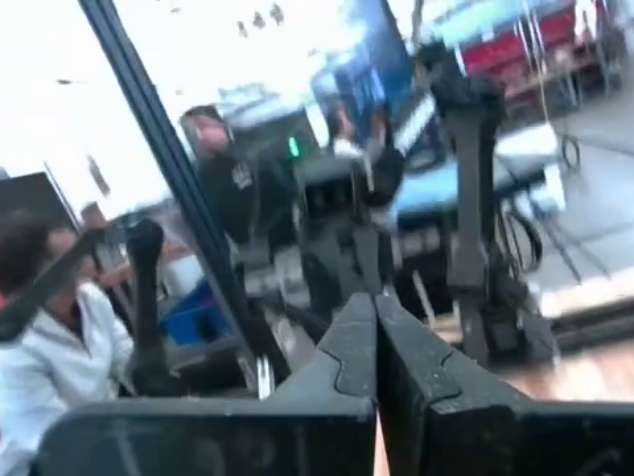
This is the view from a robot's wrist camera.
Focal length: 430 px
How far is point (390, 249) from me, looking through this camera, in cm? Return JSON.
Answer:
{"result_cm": 33.2}
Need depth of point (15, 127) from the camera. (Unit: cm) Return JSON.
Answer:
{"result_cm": 258.2}
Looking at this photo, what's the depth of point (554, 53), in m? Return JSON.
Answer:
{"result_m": 3.646}
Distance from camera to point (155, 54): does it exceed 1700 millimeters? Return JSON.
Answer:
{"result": true}
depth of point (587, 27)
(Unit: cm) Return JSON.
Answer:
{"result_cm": 363.4}
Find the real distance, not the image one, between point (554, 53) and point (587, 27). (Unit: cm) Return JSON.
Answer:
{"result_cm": 37.9}
